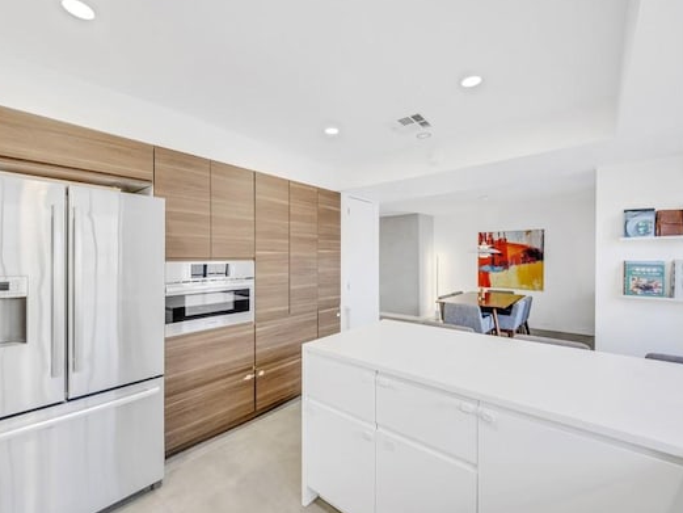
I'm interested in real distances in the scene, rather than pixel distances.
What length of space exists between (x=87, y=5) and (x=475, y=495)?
2650 mm

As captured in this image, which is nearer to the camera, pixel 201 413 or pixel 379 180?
pixel 201 413

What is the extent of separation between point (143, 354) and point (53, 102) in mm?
1575

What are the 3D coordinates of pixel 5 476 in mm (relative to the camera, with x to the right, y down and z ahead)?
(-1573, 1034, 1439)

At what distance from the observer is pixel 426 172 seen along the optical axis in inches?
121

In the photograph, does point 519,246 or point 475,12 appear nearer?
point 475,12

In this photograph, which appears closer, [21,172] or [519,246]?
[21,172]

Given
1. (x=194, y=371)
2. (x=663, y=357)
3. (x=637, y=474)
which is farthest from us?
(x=194, y=371)

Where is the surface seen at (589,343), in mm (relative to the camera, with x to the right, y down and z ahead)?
(4052, 1417, 5058)

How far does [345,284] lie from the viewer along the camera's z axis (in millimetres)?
3867

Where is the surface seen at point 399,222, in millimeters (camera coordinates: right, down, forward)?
(1353, -793, 7271)

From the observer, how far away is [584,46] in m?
1.62

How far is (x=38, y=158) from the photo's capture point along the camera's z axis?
1745 mm

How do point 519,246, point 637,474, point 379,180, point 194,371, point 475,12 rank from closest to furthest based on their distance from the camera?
point 637,474 < point 475,12 < point 194,371 < point 379,180 < point 519,246

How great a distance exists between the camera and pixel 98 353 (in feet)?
5.62

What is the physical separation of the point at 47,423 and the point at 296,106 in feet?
7.80

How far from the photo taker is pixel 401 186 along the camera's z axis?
3582mm

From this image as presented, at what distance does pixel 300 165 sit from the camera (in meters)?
3.36

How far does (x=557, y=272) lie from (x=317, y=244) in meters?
4.79

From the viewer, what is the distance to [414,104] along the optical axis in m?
2.26

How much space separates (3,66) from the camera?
5.49 feet

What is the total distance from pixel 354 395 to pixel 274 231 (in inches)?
72.2

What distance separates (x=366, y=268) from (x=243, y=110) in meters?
2.54
